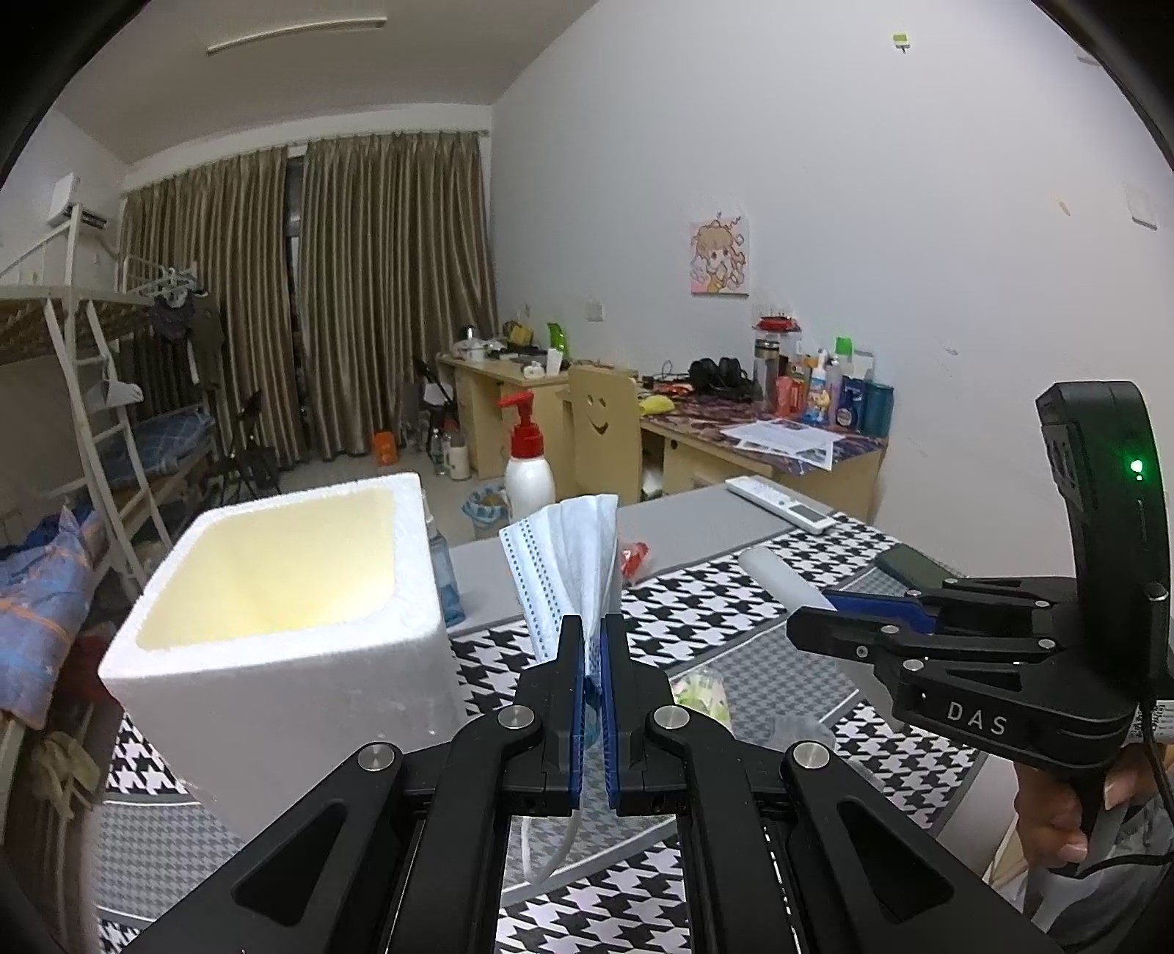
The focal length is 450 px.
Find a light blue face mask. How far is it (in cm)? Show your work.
Position in the image: (564, 551)
Endpoints: (518, 593), (621, 589)
Span in pixels = sqrt((621 - 518)**2 + (593 - 589)**2) = 103 px
Actual span ~ 3.3 cm
Distance = focal length * actual span / span in pixels = 450 * 3.3 / 103 = 14.4 cm
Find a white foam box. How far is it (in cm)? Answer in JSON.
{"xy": [287, 637], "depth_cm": 13.7}
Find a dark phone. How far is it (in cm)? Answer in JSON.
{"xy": [907, 564], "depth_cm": 45.0}
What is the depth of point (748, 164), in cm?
117.7
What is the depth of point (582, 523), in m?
0.141
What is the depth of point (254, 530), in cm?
24.4
